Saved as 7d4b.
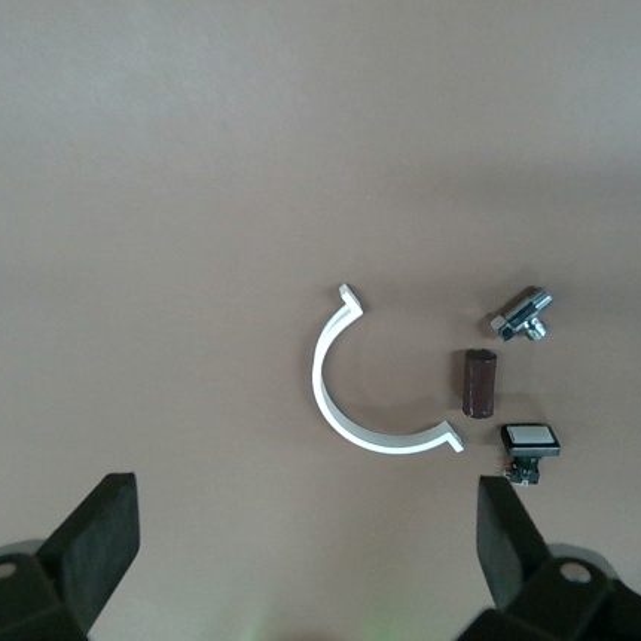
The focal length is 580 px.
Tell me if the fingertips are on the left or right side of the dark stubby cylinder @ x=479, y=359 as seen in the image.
Left
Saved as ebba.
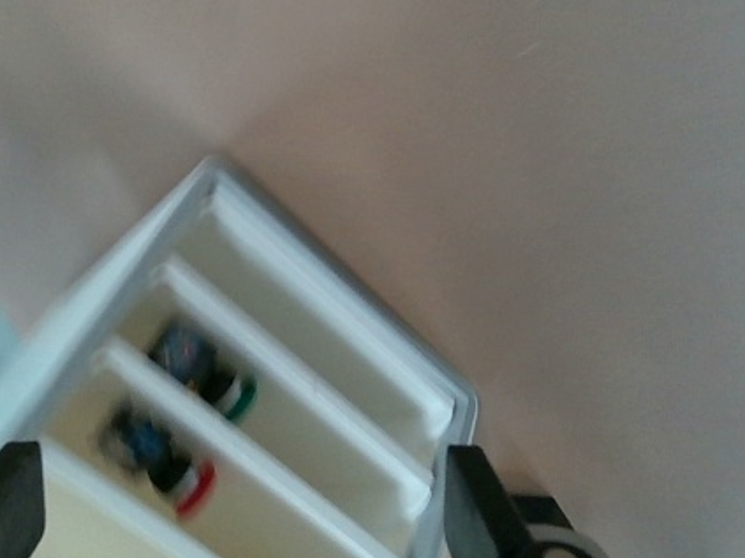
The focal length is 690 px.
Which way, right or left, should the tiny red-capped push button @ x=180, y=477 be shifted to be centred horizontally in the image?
Right
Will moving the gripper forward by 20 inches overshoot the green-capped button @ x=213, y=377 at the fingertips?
Yes
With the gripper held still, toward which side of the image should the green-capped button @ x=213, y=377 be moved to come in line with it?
Right
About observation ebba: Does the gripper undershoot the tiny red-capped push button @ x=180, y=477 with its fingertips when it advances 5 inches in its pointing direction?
Yes
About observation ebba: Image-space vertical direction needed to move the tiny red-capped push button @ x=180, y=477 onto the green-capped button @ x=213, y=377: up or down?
Up
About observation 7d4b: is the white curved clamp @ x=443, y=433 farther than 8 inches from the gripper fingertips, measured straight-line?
Yes
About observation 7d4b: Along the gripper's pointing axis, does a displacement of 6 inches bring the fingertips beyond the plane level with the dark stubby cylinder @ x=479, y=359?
No
